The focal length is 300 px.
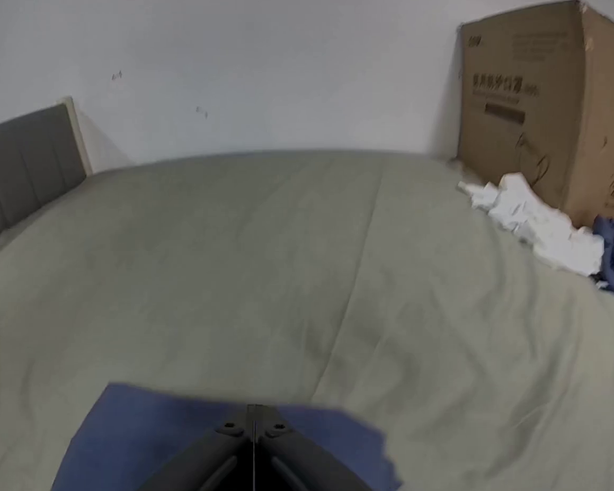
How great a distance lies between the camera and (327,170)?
2.571ft

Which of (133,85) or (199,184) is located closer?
(199,184)

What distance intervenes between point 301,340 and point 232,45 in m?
1.017

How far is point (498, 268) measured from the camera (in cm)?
39.1

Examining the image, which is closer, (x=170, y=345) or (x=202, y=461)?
(x=202, y=461)

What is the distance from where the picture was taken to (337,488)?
5.5 centimetres

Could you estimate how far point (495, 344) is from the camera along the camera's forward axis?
270mm

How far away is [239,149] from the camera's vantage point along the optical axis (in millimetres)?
1069

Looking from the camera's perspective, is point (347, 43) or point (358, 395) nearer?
point (358, 395)

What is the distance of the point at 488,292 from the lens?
1.127 feet

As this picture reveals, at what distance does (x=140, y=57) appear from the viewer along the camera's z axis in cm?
88.4

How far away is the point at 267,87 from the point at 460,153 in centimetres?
70.8

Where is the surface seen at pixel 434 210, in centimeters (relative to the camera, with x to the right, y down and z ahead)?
(25.0, -7.3, 56.3)

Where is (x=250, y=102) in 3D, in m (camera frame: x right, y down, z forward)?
(-0.179, -0.509, 0.984)

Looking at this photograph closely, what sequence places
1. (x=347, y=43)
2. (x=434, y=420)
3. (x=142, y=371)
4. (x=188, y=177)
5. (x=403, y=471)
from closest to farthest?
(x=403, y=471), (x=434, y=420), (x=142, y=371), (x=188, y=177), (x=347, y=43)

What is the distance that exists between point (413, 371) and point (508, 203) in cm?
48.3

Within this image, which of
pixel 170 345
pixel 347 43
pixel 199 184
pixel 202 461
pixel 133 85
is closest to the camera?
pixel 202 461

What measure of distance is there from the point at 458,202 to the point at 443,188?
0.088m

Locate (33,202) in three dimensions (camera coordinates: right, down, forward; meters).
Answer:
(-0.953, -0.197, 0.763)

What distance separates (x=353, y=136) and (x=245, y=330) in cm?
90.7

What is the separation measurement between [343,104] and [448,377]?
0.952 m

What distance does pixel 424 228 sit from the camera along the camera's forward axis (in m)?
0.493

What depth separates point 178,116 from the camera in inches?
39.70
